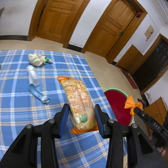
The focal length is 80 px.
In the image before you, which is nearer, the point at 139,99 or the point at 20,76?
the point at 20,76

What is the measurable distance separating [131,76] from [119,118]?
2633mm

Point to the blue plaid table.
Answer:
[6,103]

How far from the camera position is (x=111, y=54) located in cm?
211.3

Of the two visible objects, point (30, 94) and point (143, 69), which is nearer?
point (30, 94)

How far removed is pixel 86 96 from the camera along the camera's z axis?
12.8 centimetres

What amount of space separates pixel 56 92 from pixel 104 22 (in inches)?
78.97

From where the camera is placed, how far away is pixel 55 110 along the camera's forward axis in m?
0.198

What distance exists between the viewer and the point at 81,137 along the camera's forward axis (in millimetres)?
177

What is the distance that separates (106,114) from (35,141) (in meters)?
0.088

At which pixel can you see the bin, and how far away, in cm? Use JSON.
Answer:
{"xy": [118, 102], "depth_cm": 46.8}

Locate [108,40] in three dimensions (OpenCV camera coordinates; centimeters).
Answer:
(66.7, -119.7, 185.7)

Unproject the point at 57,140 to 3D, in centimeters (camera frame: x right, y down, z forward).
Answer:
(-6.3, 13.4, 14.8)

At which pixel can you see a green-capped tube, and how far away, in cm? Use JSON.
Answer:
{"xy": [47, 60], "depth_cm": 29.0}

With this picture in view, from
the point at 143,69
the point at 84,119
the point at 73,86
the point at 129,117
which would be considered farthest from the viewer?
the point at 143,69

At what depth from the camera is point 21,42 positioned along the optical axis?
113.8 cm

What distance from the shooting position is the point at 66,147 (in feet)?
0.474

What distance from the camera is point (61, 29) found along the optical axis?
1463 mm

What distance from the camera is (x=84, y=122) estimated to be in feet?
0.328

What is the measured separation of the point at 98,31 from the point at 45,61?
73.57 inches
